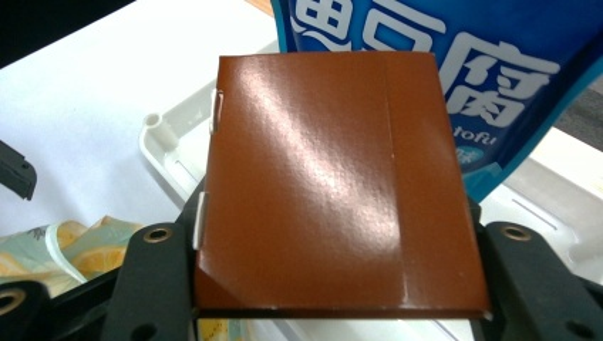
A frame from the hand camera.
1. How far does the camera sit from pixel (249, 105) in cm? Round it. Spell it out.
nine centimetres
2. Pixel (424, 240) or pixel (507, 98): which one is nearer the camera?
pixel (424, 240)
3. how far is pixel (507, 98) from pixel (332, 326) in real life
I need it in cm. Round it. Spell it out.
seventeen centimetres
4. If I'm looking through this camera, how far away is pixel (332, 326) in cm? Round it. Spell it out.
twenty-one centimetres
